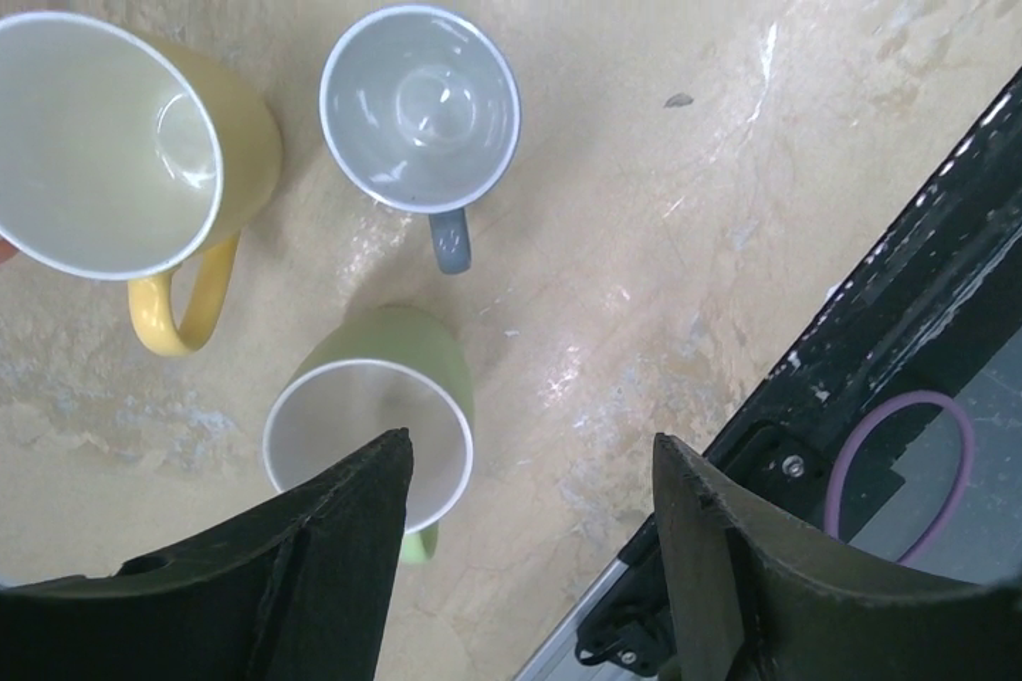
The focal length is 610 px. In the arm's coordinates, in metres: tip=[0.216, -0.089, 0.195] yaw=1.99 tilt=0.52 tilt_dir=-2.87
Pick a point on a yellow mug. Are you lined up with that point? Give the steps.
Yellow mug: at (118, 148)
Where the gripper would land: (517, 276)
Offset right in the picture: about -0.165 m
Offset up in the picture: about 0.066 m
Picture right, in the arm's axes = (cos(yaw), sin(yaw)) = (cos(1.99), sin(1.99)) = (-0.407, 0.913)
Picture up, in the arm's axes = (-sin(yaw), cos(yaw)) = (-0.913, -0.407)
Move = offset right * picture right + offset up * picture up = -0.165 * (-0.407, 0.913) + 0.066 * (-0.913, -0.407) = (0.007, -0.178) m
Goal = tip + move = (0.216, -0.089) + (0.007, -0.178) = (0.223, -0.267) m
Distance to move = sqrt(0.007^2 + (-0.178)^2) = 0.178 m
Lined up (within 0.02 m)? 0.178 >= 0.02, so no
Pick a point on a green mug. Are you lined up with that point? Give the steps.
Green mug: at (352, 407)
Where the gripper would land: (517, 276)
Offset right in the picture: about -0.080 m
Offset up in the picture: about -0.051 m
Picture right, in the arm's axes = (cos(yaw), sin(yaw)) = (cos(1.99), sin(1.99)) = (-0.407, 0.913)
Picture up, in the arm's axes = (-sin(yaw), cos(yaw)) = (-0.913, -0.407)
Move = offset right * picture right + offset up * picture up = -0.080 * (-0.407, 0.913) + (-0.051) * (-0.913, -0.407) = (0.079, -0.052) m
Goal = tip + move = (0.216, -0.089) + (0.079, -0.052) = (0.295, -0.141) m
Distance to move = sqrt(0.079^2 + (-0.052)^2) = 0.095 m
Lined up (within 0.02 m)? 0.095 >= 0.02, so no
